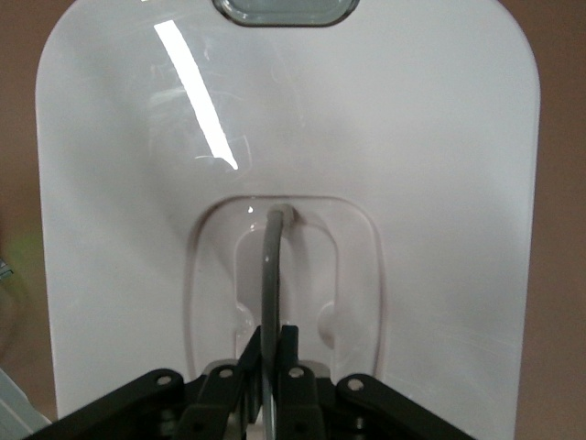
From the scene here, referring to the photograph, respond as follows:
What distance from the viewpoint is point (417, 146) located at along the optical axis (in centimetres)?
16.7

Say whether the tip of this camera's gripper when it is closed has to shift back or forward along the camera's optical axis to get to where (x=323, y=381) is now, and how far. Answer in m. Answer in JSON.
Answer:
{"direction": "back", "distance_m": 0.043}

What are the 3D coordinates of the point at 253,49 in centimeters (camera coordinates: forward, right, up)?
(16.1, -1.9, 7.9)

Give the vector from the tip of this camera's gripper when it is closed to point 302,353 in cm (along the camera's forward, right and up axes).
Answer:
(2.5, 1.4, -0.7)

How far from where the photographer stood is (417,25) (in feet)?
0.51

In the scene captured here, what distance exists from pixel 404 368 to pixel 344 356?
3.2 centimetres

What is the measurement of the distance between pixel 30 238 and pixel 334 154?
557 millimetres

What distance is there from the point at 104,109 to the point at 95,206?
0.05 metres

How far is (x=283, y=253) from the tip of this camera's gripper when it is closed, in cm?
5.0

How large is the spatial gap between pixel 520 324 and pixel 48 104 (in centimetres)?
25.8

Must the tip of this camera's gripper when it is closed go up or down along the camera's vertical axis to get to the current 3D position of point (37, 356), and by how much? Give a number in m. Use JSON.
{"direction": "down", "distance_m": 0.177}

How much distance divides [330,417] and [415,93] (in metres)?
0.14

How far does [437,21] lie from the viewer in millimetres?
155

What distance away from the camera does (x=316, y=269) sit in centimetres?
18.4

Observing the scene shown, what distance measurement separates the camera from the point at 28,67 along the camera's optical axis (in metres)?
0.43

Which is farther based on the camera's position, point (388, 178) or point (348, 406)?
point (388, 178)

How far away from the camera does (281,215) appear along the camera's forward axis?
157 mm

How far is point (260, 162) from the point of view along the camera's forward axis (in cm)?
17.4

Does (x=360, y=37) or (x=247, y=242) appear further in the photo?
(x=247, y=242)

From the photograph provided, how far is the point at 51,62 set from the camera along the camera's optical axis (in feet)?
0.54

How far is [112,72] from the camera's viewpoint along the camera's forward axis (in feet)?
0.54

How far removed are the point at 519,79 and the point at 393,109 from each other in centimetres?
5.6

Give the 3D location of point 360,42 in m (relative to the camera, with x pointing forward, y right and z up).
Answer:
(0.159, 0.029, 0.082)

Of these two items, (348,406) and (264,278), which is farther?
(264,278)

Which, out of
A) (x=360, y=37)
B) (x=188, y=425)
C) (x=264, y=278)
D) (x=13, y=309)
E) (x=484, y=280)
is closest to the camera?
(x=188, y=425)

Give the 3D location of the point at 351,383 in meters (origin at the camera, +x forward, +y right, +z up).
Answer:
(0.110, 0.017, -0.050)

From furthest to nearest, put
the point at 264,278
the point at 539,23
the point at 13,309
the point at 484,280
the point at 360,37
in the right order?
the point at 13,309
the point at 539,23
the point at 484,280
the point at 360,37
the point at 264,278
